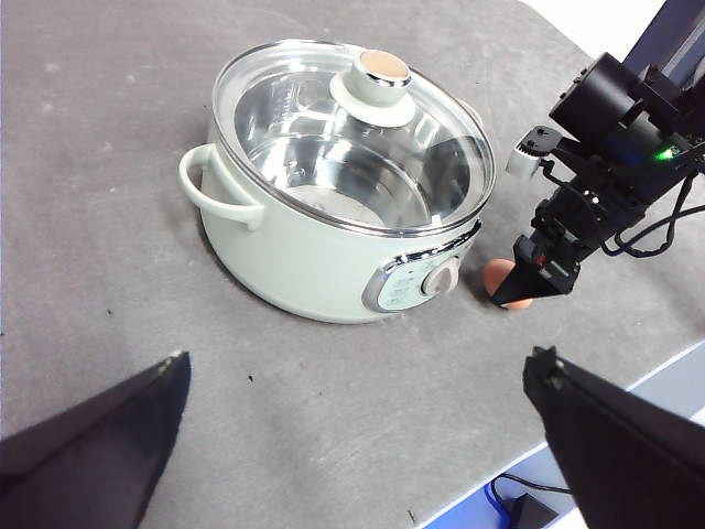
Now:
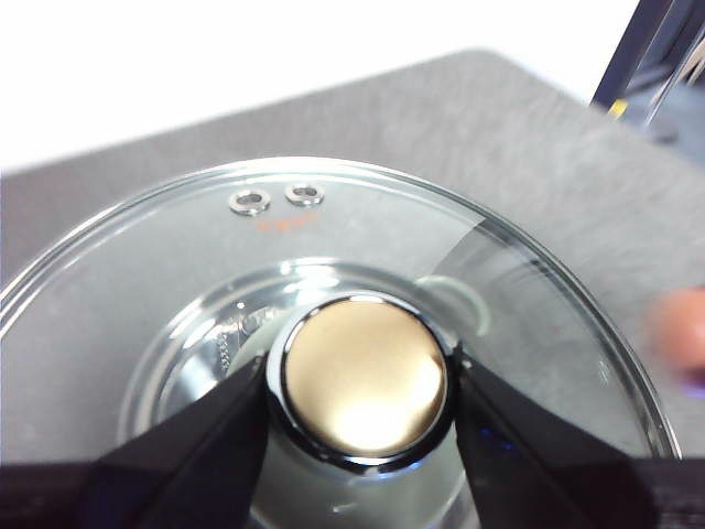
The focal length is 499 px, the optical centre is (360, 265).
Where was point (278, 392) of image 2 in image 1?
moved
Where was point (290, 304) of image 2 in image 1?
out of view
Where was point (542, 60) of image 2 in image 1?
[565, 32]
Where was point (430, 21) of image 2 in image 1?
out of view
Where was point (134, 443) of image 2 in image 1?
on the gripper
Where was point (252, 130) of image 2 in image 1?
[306, 4]
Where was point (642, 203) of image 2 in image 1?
hidden
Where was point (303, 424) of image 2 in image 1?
moved
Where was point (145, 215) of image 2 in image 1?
out of view
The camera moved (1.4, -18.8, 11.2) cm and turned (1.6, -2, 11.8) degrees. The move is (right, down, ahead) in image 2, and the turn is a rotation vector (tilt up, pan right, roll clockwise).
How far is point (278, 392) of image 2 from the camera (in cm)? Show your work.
Match in image 1: it moved, so can't triangulate
Estimated depth ~ 10.2 cm
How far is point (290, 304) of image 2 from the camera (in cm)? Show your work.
Match in image 1: out of view, so can't triangulate
Estimated depth ~ 21.6 cm
